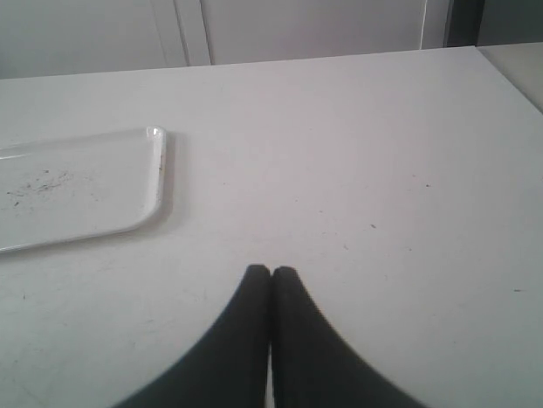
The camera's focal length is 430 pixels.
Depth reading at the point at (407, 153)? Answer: 450 mm
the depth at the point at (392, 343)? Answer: 283 mm
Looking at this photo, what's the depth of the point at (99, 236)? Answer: 385 mm
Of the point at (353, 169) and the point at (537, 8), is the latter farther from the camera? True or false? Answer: true
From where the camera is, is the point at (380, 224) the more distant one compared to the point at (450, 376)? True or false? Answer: true
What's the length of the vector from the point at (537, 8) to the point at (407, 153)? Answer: 648 mm
